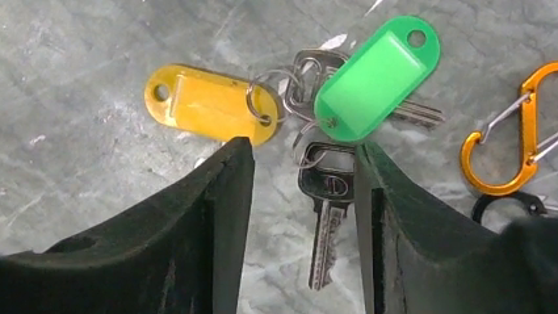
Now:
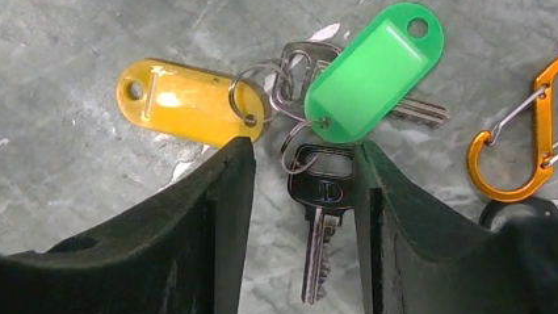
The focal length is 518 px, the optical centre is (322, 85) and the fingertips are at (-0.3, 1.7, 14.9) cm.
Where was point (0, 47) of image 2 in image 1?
[41, 53]
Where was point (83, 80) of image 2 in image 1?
[114, 83]
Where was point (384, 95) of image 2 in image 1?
[385, 98]
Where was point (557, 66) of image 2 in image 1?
[541, 73]
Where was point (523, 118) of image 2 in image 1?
[511, 121]
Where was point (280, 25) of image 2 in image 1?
[293, 35]
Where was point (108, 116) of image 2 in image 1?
[136, 115]
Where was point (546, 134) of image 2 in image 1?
[531, 135]
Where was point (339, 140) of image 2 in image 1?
[345, 138]
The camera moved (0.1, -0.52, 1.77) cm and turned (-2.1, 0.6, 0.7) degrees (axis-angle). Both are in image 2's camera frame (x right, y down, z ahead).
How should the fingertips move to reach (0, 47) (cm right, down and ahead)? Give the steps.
Match in image 1: (41, 53)
Lens distortion: small
Corrected for the turn = (41, 53) rotated by (2.1, -0.6, -0.7) degrees = (33, 37)
Disparity in x = 33 − 0 = 33 px
Pixels from centre = 33 − 322 = -289 px
Depth = (focal length × move right − pixels from centre × move ahead) / disparity = (518 × 0.1 − (-289) × 1.77) / 33 = (51.8 − (-511.53)) / 33 = 563.33 / 33 = 17.1 cm
Right of the camera = (x − centre x) × depth / focal length = (0 − 322) × 17.1 / 518 = -10.6 cm
Down from the camera = (y − centre y) × depth / focal length = (47 − 85) × 17.1 / 518 = -1.3 cm
From the fingertips = (right, down, depth) − fingertips = (-10.6, -1.3, 17.1) − (-0.3, 1.7, 14.9) = (-10.3, -3.0, 2.2) cm
Between the fingers? no
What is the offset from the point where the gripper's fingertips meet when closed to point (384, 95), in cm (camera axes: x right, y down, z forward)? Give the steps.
Match in image 1: (385, 98)
Lens distortion: small
Corrected for the turn = (385, 98) rotated by (2.1, -0.6, -0.7) degrees = (380, 78)
Disparity in y = 78 − 95 = -17 px
Pixels from centre = 78 − 85 = -7 px
Depth = (focal length × move down − pixels from centre × move ahead) / disparity = (518 × (-0.52) − (-7) × 1.77) / (-17) = (-269.36 − (-12.39)) / (-17) = -256.97 / (-17) = 15.1 cm
Right of the camera = (x − centre x) × depth / focal length = (384 − 322) × 15.1 / 518 = 1.8 cm
Down from the camera = (y − centre y) × depth / focal length = (95 − 85) × 15.1 / 518 = 0.3 cm
From the fingertips = (right, down, depth) − fingertips = (1.8, 0.3, 15.1) − (-0.3, 1.7, 14.9) = (2.1, -1.4, 0.2) cm
Between the fingers? maybe
